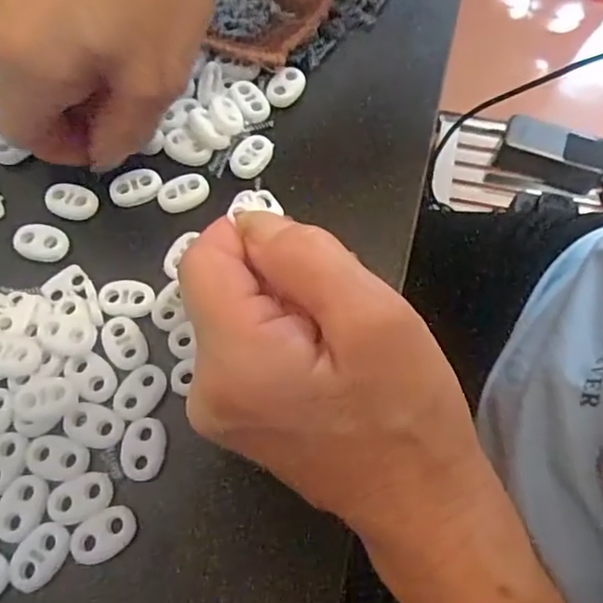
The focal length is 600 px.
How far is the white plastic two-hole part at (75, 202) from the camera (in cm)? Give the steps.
Endpoints: (44, 196), (98, 209)
True span ≈ 2.4 cm
Apparent span = √((98 - 44)² + (209 - 196)²) = 56 px
Distance from the camera = focal length · true span / apparent span = 600 · 2.4 / 56 = 25.7 cm
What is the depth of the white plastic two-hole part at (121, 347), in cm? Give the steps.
Endpoints: (124, 317), (124, 371)
True span ≈ 2.1 cm
Apparent span = 371 - 317 = 54 px
Distance from the camera = focal length · true span / apparent span = 600 · 2.1 / 54 = 23.3 cm
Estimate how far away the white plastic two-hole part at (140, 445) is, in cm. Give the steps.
Endpoints: (144, 417), (143, 481)
True span ≈ 2.3 cm
Apparent span = √((144 - 143)² + (481 - 417)²) = 64 px
Distance from the camera = focal length · true span / apparent span = 600 · 2.3 / 64 = 21.6 cm
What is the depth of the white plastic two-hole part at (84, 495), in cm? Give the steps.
Endpoints: (49, 516), (111, 481)
True span ≈ 2.5 cm
Apparent span = √((111 - 49)² + (516 - 481)²) = 71 px
Distance from the camera = focal length · true span / apparent span = 600 · 2.5 / 71 = 21.1 cm
